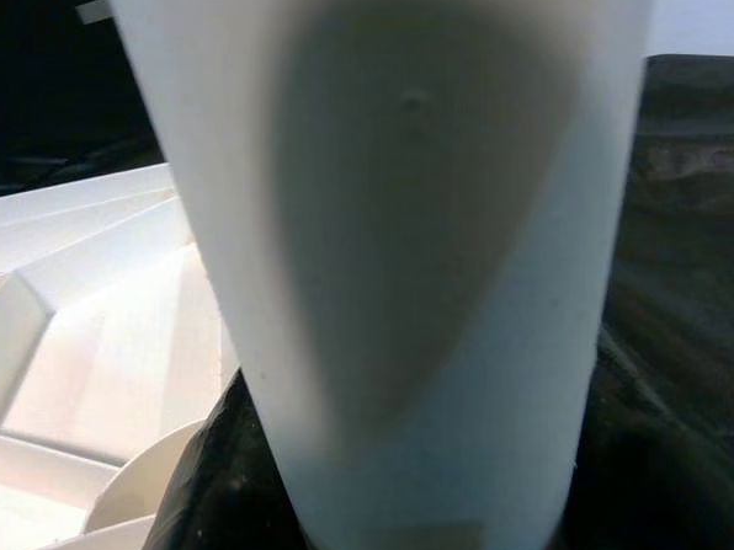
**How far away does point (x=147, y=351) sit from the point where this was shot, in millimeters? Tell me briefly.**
In camera coordinates, point (x=147, y=351) has a depth of 265 mm.

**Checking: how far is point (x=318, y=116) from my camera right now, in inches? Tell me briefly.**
The camera is separated from point (x=318, y=116) by 1.7 in.

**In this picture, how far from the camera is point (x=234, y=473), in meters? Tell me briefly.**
Measured from the camera, point (x=234, y=473) is 0.059 m away.

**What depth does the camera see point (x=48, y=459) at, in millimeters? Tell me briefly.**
From the viewpoint of this photo, point (x=48, y=459) is 205 mm away.

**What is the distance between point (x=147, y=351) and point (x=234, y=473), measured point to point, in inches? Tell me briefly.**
Straight-line distance, point (x=147, y=351) to point (x=234, y=473): 9.1 in.

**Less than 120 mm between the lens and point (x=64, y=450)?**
no

